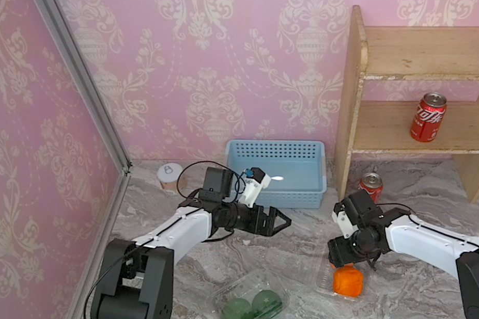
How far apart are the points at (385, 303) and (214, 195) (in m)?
0.489
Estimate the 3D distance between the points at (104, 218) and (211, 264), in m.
0.401
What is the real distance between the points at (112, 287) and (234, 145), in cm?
72.3
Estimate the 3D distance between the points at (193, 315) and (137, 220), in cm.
34.7
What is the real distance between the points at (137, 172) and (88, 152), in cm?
19.2
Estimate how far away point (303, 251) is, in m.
1.020
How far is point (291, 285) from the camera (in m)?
0.959
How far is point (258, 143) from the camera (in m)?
1.188
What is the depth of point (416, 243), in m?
0.645
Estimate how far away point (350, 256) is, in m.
0.878
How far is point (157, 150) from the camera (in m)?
1.241
